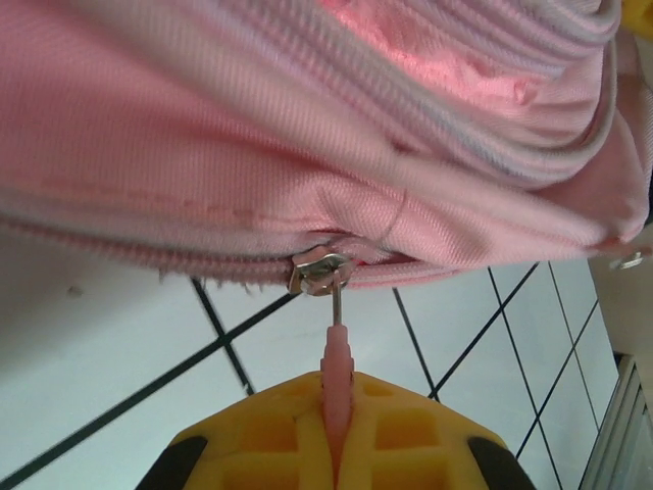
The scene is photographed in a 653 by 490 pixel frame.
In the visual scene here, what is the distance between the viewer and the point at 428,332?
0.241 m

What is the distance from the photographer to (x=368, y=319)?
0.211 metres

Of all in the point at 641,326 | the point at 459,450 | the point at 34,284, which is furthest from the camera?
the point at 641,326

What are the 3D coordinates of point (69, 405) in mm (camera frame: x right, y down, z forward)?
(-79, 49, 124)

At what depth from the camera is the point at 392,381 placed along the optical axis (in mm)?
218

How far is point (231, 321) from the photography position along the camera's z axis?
6.38 inches

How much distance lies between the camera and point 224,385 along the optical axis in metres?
0.157

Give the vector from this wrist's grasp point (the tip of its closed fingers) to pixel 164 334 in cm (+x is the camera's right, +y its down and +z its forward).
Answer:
(-5.9, -0.3, 5.1)

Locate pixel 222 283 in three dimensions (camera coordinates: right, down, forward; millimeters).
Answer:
(-40, 14, 160)

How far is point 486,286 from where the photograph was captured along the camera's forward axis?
28.9cm

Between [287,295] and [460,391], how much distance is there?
0.484 feet

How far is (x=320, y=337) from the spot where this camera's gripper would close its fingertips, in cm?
9.6

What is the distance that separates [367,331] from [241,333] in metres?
0.073

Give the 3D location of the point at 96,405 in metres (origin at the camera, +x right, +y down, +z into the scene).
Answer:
(-0.074, 0.051, 0.129)

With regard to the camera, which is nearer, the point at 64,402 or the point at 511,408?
the point at 64,402

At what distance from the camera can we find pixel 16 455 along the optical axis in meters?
0.115

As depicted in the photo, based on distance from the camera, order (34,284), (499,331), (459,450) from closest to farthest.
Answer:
(459,450), (34,284), (499,331)

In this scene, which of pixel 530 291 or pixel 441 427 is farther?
pixel 530 291

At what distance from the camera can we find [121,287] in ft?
0.450

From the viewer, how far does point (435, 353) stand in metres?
0.244

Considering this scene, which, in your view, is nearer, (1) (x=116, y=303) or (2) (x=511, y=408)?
(1) (x=116, y=303)

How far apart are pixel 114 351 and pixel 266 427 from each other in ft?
0.283

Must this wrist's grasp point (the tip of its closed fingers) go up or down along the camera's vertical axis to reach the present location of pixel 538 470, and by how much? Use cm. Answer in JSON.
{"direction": "down", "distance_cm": 14.0}

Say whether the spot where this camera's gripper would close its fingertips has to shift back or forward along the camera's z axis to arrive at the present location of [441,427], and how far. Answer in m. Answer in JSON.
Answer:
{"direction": "back", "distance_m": 0.026}

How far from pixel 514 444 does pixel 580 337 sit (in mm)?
161

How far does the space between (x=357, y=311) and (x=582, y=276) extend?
1.067 ft

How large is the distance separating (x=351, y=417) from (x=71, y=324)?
102 millimetres
